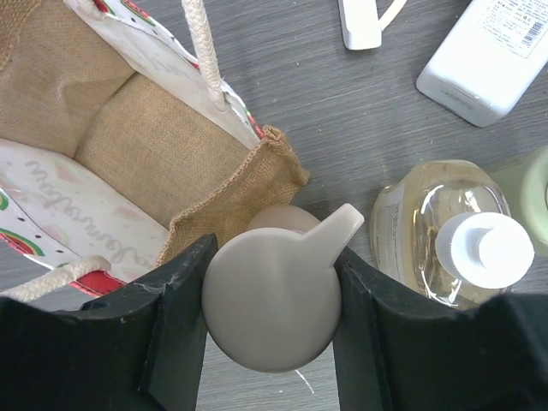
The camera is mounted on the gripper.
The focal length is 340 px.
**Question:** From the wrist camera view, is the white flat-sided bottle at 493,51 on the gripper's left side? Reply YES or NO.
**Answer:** NO

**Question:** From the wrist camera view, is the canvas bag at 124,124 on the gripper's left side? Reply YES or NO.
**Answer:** YES

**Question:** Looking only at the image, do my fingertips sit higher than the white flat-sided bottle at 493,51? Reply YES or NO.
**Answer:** NO

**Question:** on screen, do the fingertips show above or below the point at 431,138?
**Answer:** below

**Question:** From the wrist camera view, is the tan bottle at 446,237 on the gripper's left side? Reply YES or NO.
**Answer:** NO

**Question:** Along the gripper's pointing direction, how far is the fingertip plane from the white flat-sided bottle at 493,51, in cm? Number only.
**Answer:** 17.7

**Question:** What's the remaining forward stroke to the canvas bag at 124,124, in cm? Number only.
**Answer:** 20.7

